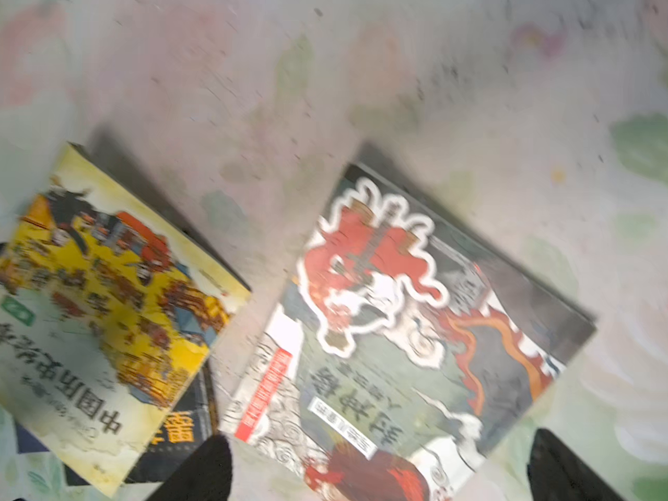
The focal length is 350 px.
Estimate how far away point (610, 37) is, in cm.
18.5
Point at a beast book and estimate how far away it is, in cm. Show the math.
Position in the image: (407, 327)
Opposite edges: (288, 282), (495, 444)
Size in pixels = sqrt((495 - 288)^2 + (444 - 282)^2) = 263 px
Actual size ≈ 17.1 cm
Depth = focal length * actual size / size in pixels = 350 * 17.1 / 263 = 22.8 cm
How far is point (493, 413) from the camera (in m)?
0.226
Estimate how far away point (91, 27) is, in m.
0.327
